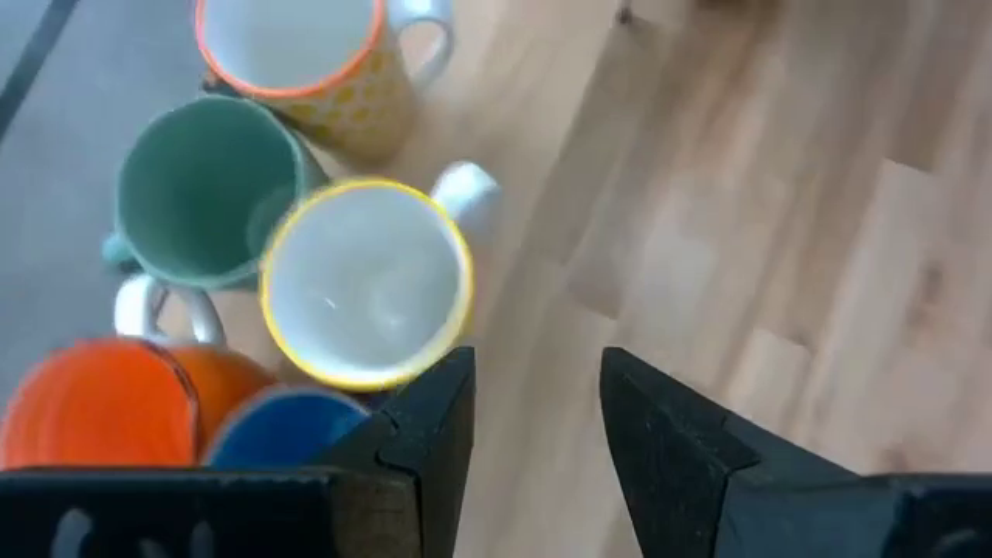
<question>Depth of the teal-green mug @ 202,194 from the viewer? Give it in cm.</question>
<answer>26.0cm</answer>
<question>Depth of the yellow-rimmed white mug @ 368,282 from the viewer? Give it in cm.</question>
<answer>22.2cm</answer>
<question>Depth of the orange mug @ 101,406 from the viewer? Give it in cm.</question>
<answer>21.3cm</answer>
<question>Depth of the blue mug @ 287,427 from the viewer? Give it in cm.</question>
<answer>21.1cm</answer>
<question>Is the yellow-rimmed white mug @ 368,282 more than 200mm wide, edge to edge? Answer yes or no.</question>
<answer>No</answer>
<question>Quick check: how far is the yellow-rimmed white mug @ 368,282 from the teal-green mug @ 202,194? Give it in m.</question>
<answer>0.114m</answer>
